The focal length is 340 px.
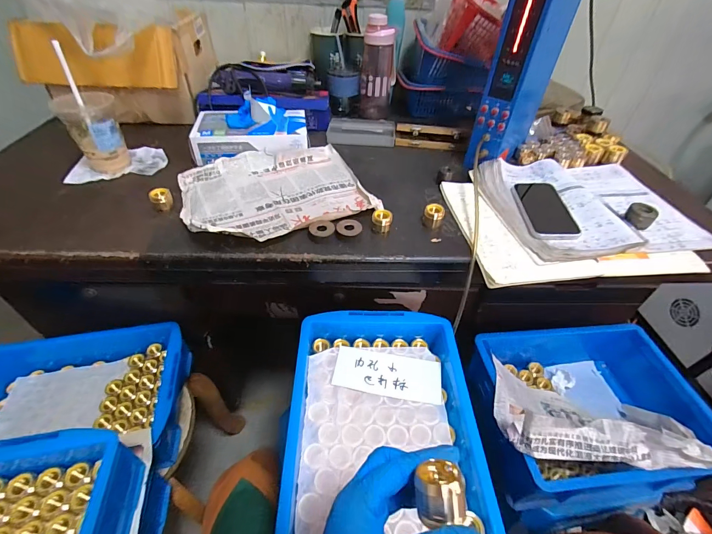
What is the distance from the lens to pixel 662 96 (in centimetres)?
95.8

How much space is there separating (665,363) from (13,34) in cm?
136.7

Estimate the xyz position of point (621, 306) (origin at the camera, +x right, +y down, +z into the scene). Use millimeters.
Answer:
(535, 80, 689)

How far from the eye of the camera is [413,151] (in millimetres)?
750

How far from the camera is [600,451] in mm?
472

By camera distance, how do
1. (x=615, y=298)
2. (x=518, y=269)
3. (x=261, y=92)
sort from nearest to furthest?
(x=518, y=269) < (x=615, y=298) < (x=261, y=92)

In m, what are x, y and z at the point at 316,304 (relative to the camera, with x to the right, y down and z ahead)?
(-0.080, 0.076, 0.696)

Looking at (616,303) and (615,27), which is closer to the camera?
(616,303)

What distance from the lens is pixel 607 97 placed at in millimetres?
966

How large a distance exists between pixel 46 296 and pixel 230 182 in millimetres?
446

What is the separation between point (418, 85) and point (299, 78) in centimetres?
28.9

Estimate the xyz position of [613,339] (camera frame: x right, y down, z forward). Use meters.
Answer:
(0.520, 0.146, 0.691)

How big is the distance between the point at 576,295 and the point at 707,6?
0.81 metres

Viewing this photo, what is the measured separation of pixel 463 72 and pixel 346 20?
0.30 metres

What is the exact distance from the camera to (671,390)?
60.2 cm

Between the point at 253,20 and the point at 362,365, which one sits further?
the point at 253,20

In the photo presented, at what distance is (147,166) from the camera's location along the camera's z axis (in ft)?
2.21

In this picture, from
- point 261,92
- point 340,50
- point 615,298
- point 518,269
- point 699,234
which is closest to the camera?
point 518,269

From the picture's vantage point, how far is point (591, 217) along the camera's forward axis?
56.1 centimetres

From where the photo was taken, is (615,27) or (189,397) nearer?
(189,397)

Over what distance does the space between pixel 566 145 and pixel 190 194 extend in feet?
2.54

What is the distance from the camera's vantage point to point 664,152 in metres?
1.07

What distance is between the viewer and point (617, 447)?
0.47m
